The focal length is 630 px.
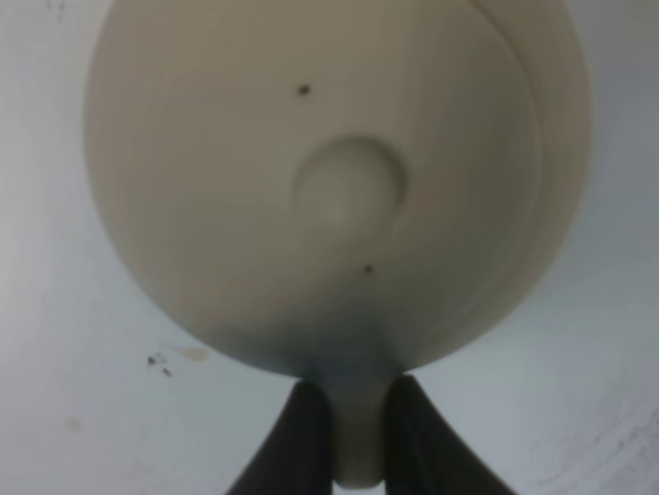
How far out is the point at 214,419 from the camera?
0.606 ft

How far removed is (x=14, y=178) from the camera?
0.521ft

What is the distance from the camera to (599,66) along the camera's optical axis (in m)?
0.170

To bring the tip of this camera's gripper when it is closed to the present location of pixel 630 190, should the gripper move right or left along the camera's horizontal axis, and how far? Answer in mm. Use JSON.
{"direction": "right", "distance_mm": 83}

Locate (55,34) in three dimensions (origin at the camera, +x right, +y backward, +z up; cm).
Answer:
(-6.7, -15.2, 5.1)

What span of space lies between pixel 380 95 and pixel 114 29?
6.5cm

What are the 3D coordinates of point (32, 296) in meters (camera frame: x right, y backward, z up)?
(-0.079, -0.167, -0.013)

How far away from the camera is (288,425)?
3.86 inches

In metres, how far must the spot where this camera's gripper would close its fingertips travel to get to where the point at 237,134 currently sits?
0.070

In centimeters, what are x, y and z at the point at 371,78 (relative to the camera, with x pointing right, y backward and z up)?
(0.9, -14.9, 4.0)

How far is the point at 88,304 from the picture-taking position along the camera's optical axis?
0.556 ft

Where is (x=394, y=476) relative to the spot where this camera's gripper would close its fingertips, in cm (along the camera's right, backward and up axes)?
(0.8, 1.8, -0.7)

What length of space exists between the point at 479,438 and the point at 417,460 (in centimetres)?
12.8

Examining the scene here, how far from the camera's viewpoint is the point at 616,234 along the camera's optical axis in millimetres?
186

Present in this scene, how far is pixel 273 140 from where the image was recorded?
0.151 metres

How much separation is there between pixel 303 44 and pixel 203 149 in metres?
0.034

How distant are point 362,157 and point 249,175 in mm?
28

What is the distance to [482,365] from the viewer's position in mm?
193

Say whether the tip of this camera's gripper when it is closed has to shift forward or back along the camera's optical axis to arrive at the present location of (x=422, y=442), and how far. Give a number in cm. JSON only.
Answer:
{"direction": "back", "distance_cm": 3.0}

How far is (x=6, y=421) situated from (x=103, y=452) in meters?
0.027

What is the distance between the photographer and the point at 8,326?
167 mm
